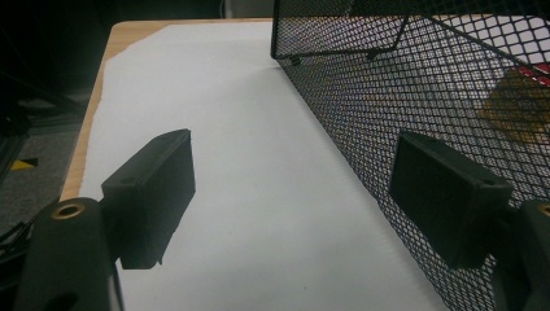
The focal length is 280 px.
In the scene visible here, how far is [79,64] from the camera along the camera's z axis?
1.22 meters

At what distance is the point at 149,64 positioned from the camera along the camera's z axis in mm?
313

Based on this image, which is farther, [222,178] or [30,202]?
[30,202]

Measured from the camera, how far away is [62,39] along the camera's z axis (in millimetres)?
1140

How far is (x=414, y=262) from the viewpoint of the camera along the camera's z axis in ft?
0.52

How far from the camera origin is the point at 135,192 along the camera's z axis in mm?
71

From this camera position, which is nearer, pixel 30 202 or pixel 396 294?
pixel 396 294

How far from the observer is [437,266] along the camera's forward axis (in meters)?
0.15

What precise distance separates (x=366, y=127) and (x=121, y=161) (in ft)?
0.65

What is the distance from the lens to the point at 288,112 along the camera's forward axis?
10.32 inches

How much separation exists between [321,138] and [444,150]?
15.1 cm

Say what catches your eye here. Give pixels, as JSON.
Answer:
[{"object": "mesh wall", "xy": [415, 78]}]

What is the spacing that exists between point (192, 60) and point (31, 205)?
3.323ft

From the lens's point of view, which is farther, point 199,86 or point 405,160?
point 199,86

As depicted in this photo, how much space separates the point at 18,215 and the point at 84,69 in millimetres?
660

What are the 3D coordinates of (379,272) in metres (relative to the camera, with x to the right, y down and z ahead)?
(0.058, 0.065, 0.154)

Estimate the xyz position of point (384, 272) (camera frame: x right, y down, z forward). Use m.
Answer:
(0.061, 0.065, 0.154)

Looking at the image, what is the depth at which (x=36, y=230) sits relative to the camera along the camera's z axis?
61 mm
